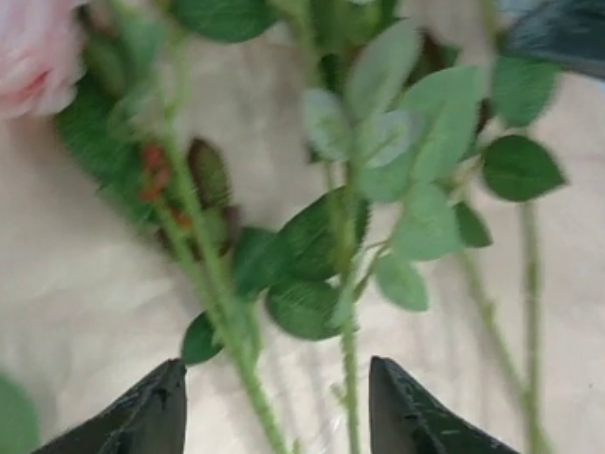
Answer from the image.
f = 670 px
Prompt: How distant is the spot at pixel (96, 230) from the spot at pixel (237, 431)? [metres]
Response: 0.109m

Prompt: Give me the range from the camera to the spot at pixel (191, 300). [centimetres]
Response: 29.1cm

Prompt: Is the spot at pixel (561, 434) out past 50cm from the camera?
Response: no

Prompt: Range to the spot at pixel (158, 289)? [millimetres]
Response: 284mm

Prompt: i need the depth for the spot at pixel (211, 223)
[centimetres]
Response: 27.8cm

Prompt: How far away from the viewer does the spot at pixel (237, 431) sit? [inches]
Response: 11.6in

